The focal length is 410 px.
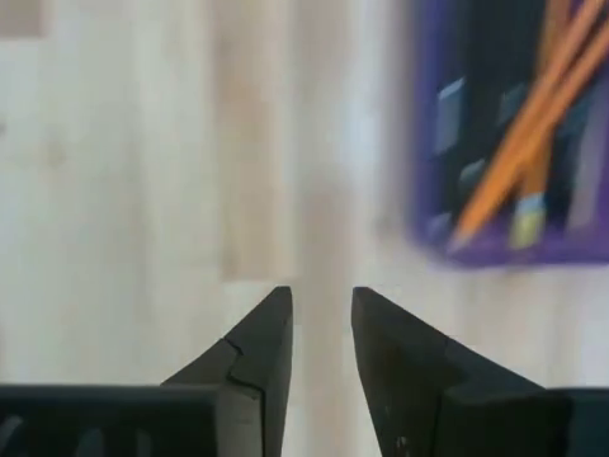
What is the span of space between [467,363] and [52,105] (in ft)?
0.82

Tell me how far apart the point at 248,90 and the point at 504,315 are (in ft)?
0.73

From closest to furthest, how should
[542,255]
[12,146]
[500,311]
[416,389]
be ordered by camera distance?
[416,389]
[12,146]
[542,255]
[500,311]

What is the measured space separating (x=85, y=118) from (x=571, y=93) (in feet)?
0.92

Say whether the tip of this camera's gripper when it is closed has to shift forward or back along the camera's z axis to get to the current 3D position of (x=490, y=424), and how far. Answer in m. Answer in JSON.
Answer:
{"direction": "back", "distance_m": 0.060}

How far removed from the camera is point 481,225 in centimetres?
25.4

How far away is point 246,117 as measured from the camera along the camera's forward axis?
0.24 m

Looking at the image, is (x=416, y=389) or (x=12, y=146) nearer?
(x=416, y=389)

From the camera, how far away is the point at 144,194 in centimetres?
23.9

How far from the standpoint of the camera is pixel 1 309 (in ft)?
0.77

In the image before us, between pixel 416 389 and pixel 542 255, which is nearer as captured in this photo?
pixel 416 389

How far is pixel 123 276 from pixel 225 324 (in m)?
0.07

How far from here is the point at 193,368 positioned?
0.206 feet

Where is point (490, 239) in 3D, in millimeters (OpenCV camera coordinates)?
(114, 7, 259)

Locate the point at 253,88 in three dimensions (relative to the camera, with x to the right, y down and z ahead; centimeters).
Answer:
(-3.1, -8.2, 24.1)

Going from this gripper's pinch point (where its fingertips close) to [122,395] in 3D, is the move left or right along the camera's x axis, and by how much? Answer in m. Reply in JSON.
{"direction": "left", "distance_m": 0.021}

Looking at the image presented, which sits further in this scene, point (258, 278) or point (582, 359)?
point (582, 359)

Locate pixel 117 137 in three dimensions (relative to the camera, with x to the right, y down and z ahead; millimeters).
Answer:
(-109, -52, 233)

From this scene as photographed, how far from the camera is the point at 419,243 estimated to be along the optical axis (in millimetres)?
263

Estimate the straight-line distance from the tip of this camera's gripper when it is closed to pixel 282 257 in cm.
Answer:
14.9

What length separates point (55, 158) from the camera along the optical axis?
0.23 metres

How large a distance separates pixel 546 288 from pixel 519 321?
1.13 inches

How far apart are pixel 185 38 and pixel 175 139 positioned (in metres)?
0.06

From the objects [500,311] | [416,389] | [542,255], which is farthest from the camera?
[500,311]

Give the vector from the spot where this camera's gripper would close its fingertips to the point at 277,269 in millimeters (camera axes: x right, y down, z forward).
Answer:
(-23, 6, 148)

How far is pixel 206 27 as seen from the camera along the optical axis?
0.23m

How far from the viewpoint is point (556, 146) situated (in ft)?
0.86
